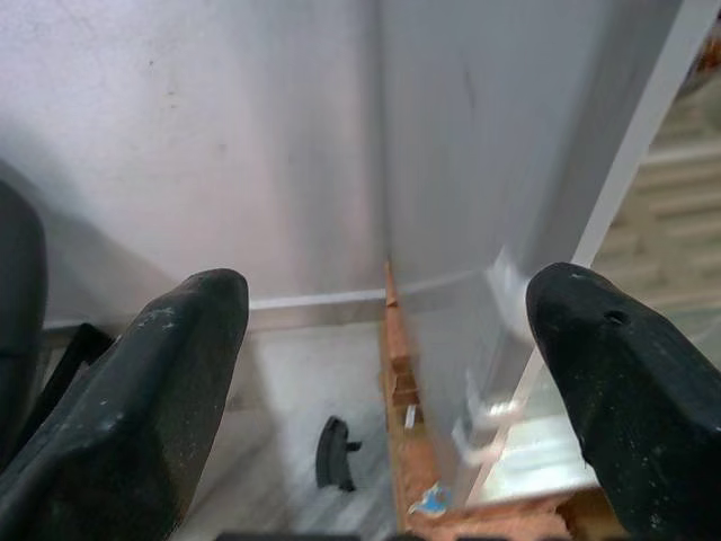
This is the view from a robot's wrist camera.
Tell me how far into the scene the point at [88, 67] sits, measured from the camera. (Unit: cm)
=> Depth: 54.5 centimetres.
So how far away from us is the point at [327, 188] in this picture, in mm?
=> It's roughly 717 millimetres from the lens.
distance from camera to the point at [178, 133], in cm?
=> I'd say 62.1 centimetres.
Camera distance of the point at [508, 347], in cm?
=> 22.7 centimetres.
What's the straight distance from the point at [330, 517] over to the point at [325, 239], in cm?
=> Roughly 46.2 centimetres in a straight line.
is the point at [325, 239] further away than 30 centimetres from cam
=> yes
